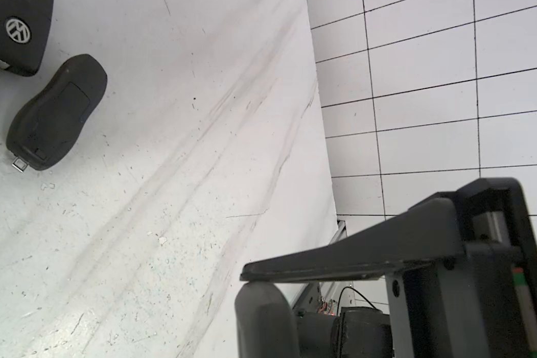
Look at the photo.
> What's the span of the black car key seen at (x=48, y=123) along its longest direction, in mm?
My estimate is 82mm.
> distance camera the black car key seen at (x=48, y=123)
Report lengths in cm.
Close to 20.5cm.
